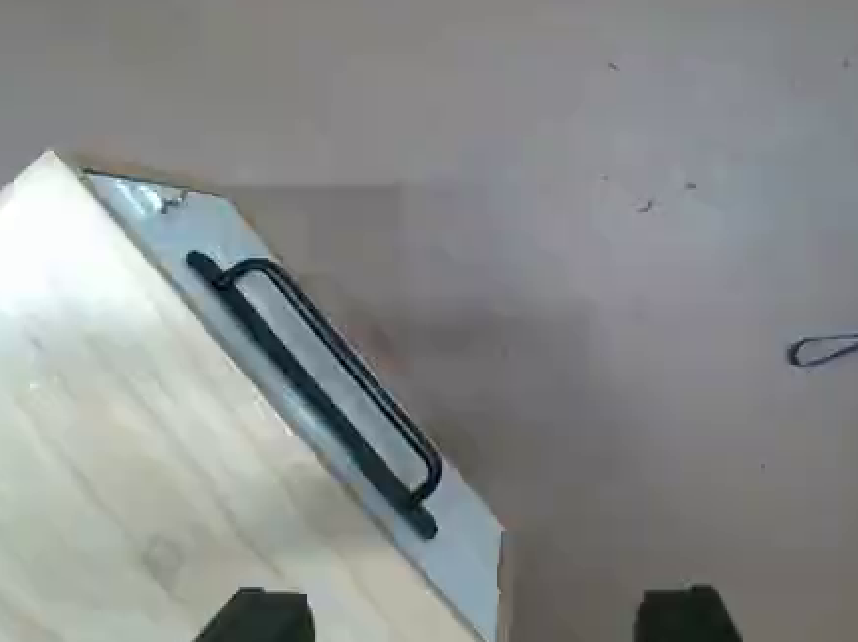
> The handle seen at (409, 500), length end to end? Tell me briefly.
I'd say 165 mm.
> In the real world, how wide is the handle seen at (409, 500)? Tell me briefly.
The handle seen at (409, 500): about 36 mm.
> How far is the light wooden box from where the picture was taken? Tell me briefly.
About 379 mm from the camera.
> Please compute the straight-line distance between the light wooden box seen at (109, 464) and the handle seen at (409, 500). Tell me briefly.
I'd say 152 mm.
